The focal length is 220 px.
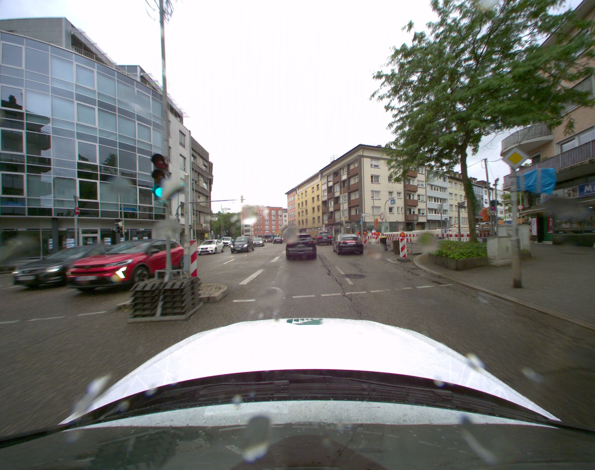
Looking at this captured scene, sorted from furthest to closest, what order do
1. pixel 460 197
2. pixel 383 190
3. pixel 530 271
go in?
1. pixel 460 197
2. pixel 383 190
3. pixel 530 271

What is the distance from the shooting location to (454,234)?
17.9 meters

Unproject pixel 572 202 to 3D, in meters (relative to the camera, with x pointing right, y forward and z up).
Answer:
(14.11, 11.61, 1.61)

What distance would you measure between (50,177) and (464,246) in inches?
1063

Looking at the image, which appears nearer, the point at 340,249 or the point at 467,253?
the point at 467,253

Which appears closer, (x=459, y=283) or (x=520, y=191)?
(x=459, y=283)

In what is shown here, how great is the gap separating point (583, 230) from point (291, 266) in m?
16.5

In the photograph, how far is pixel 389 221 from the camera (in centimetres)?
4245

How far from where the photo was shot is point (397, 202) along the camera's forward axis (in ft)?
141

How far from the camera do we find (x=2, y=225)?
15995mm

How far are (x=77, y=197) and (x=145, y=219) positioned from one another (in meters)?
5.40

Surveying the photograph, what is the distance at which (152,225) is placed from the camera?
890 inches

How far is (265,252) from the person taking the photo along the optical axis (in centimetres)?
2017

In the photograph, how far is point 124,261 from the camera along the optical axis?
6.76 meters

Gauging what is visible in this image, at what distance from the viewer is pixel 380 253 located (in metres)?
14.8

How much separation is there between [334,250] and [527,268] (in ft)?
37.3

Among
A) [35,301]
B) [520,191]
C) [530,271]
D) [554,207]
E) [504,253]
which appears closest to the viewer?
[35,301]

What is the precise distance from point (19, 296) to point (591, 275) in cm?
1690

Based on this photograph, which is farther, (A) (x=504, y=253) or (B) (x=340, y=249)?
(B) (x=340, y=249)

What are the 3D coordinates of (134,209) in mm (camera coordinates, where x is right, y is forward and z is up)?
(-15269, 20344, 2173)

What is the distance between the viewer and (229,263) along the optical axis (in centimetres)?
1292

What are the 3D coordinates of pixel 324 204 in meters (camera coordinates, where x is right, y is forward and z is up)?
(5.75, 55.22, 7.08)

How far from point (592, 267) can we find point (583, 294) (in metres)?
3.75
